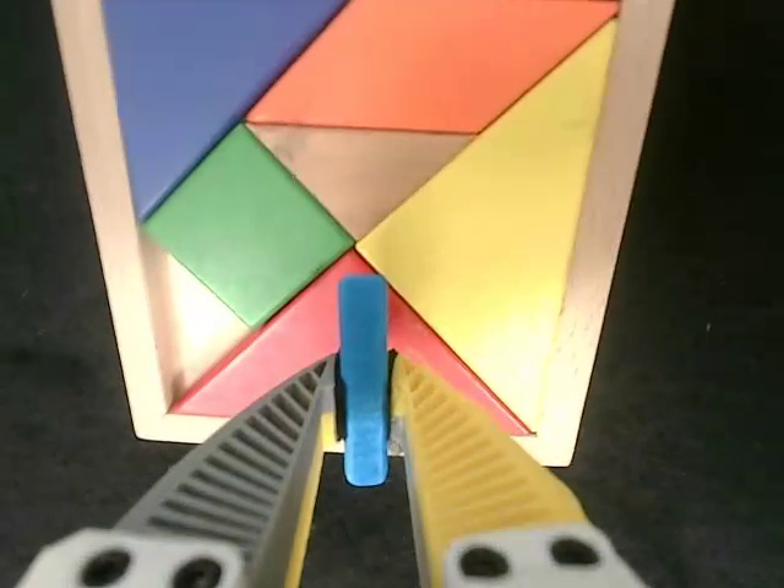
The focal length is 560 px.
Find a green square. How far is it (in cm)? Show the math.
Position in the image: (245, 228)
Endpoints: (189, 175), (300, 290)
Apparent size = sqrt((300 - 189)**2 + (290 - 175)**2) = 160 px
Actual size ~ 3.7 cm
Distance = focal length * actual size / apparent size = 560 * 3.7 / 160 = 12.9 cm
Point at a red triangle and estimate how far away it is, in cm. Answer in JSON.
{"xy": [276, 357], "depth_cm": 14.8}
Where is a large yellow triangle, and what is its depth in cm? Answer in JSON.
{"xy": [490, 259], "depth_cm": 13.3}
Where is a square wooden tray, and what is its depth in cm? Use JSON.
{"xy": [588, 281], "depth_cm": 13.3}
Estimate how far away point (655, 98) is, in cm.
11.7
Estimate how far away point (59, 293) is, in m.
0.147
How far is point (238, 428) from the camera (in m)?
0.101
